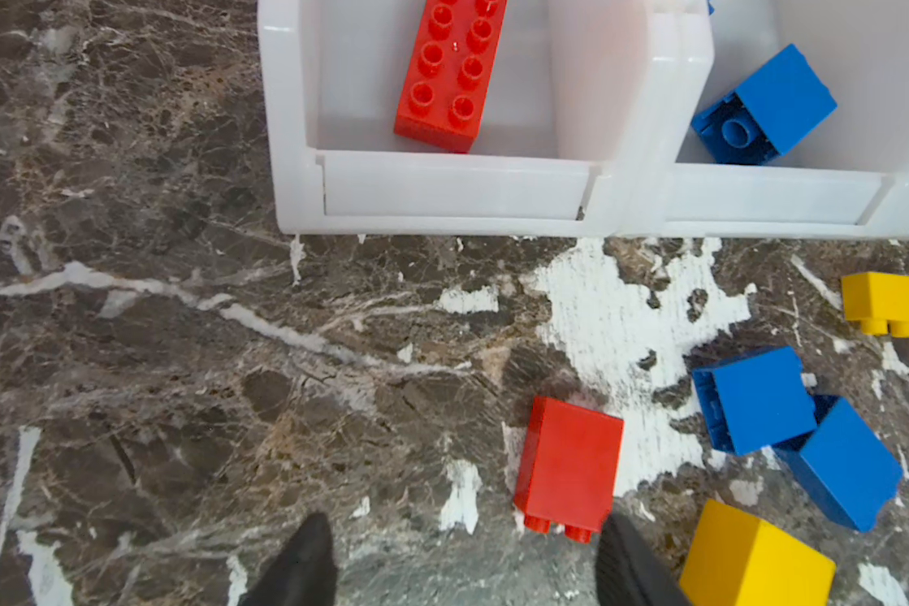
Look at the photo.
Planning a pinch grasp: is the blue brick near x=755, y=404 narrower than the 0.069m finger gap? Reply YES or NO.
YES

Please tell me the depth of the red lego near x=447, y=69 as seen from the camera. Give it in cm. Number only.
21.5

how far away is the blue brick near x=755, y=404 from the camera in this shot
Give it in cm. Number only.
21.6

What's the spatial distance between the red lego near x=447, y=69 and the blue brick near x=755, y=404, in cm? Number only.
17.4

